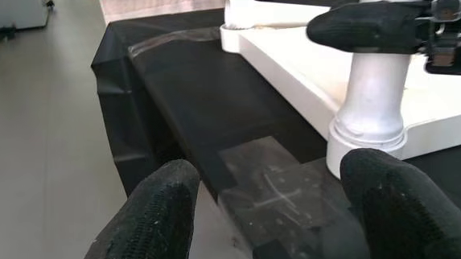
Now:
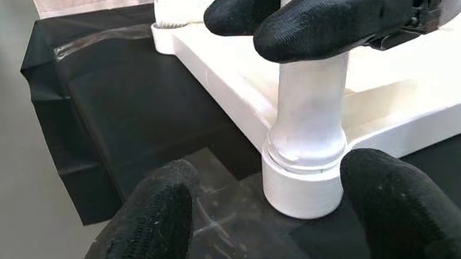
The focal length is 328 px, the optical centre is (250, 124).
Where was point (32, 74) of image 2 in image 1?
[100, 69]
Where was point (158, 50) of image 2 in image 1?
[224, 48]
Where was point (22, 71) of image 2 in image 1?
[92, 66]
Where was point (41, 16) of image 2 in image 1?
[106, 18]
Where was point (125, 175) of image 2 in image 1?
[202, 152]
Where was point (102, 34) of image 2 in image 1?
[171, 35]
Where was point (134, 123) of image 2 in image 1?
[206, 111]
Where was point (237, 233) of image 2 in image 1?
[302, 205]
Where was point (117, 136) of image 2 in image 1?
[193, 121]
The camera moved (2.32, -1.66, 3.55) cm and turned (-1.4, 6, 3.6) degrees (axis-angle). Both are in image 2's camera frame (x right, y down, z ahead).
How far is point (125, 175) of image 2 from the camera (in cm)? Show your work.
In image 1: (202, 152)
Lens distortion: small
Corrected for the turn = (202, 152) rotated by (1.4, -6, -3.6) degrees = (168, 149)
Parallax in x = 168 - 125 = 43 px
Pixels from centre = 168 - 250 = -82 px
Depth = (focal length * move right - pixels from centre * move ahead) / parallax = (328 * 2.32 - (-82) * 3.55) / 43 = (760.96 - (-291.1)) / 43 = 1052.06 / 43 = 24.5 cm
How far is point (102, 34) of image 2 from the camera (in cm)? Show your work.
In image 1: (171, 35)
Lens distortion: small
Corrected for the turn = (171, 35) rotated by (1.4, -6, -3.6) degrees = (127, 30)
Parallax in x = 127 - 102 = 25 px
Pixels from centre = 127 - 250 = -123 px
Depth = (focal length * move right - pixels from centre * move ahead) / parallax = (328 * 2.32 - (-123) * 3.55) / 25 = (760.96 - (-436.65)) / 25 = 1197.61 / 25 = 47.9 cm
